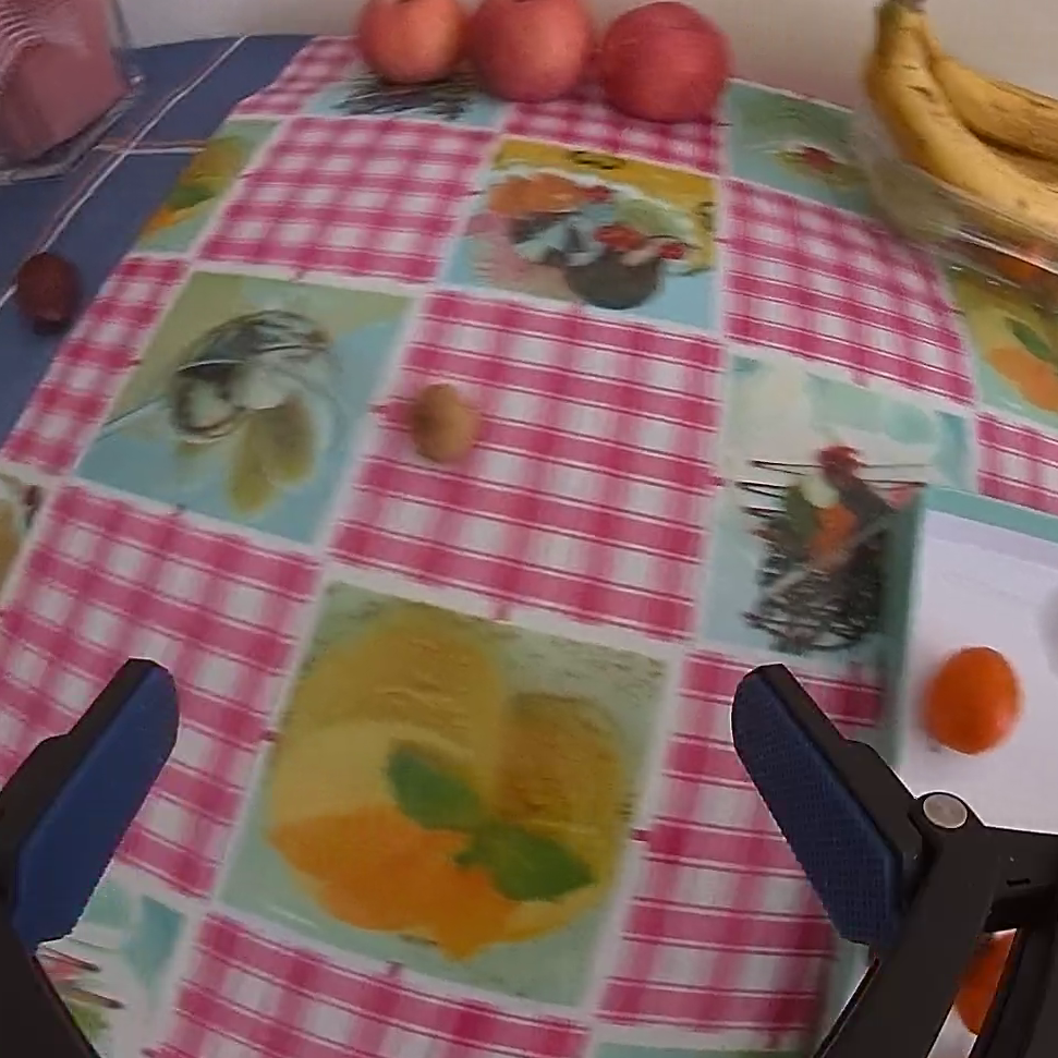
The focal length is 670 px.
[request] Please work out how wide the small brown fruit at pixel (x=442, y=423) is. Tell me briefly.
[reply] It's about 2.6 centimeters across.
